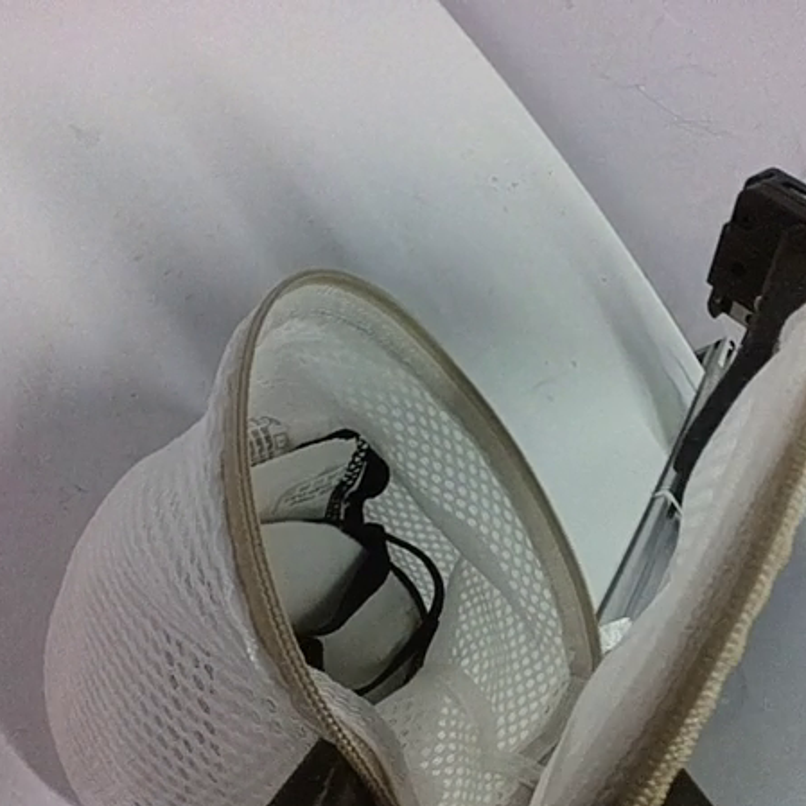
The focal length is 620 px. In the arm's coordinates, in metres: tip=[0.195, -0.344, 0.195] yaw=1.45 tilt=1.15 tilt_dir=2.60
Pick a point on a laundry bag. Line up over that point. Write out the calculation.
Laundry bag: pixel (338, 566)
Going straight down, the gripper lands at: (190, 721)
Error right in the picture ~ 0.030 m
Error up in the picture ~ 0.063 m
Picture right, in the arm's axes = (cos(yaw), sin(yaw)) = (cos(1.45), sin(1.45)) = (0.121, 0.993)
Picture up, in the arm's axes = (-sin(yaw), cos(yaw)) = (-0.993, 0.121)
Move = error right * picture right + error up * picture up = 0.030 * (0.121, 0.993) + 0.063 * (-0.993, 0.121) = (-0.059, 0.037) m
Target = tip + move = (0.195, -0.344) + (-0.059, 0.037) = (0.136, -0.307) m
Length of the move = sqrt((-0.059)**2 + 0.037**2) = 0.070 m
Lined up to begin with (within 0.02 m)? 0.070 >= 0.02, so no
